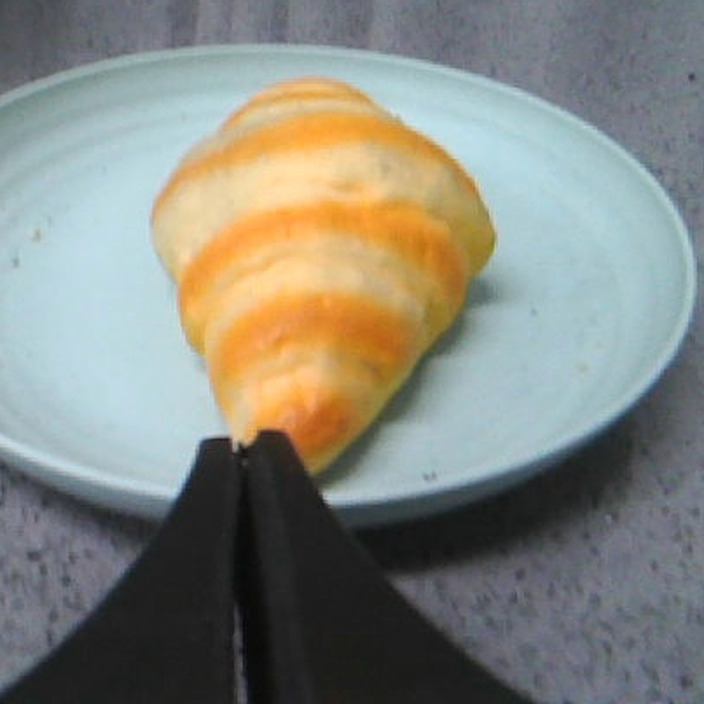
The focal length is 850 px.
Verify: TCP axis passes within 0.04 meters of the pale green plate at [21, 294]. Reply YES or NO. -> NO
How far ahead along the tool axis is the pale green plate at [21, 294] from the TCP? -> around 11.1 centimeters
